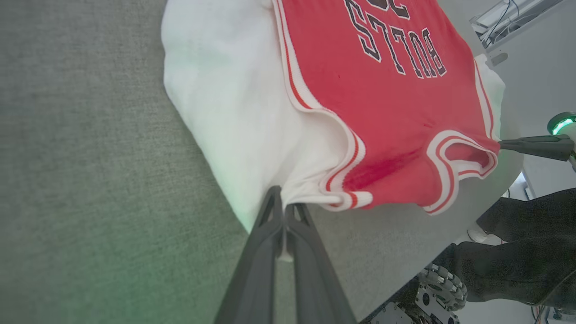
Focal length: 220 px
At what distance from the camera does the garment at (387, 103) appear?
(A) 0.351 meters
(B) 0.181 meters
B
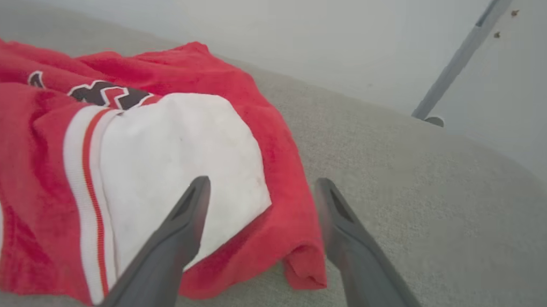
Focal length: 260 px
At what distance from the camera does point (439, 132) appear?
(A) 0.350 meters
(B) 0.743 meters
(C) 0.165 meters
A
